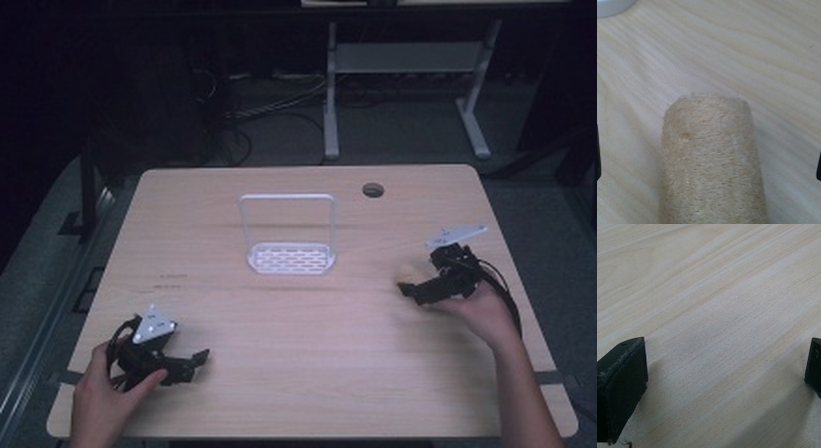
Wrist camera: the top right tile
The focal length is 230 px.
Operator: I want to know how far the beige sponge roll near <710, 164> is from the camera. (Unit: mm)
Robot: 95
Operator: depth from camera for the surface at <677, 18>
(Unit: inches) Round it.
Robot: 8
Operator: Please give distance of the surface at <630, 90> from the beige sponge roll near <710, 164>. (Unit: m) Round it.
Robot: 0.09
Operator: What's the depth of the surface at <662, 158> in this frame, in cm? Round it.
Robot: 11
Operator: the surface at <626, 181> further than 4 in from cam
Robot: yep
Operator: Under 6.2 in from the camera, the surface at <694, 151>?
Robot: yep
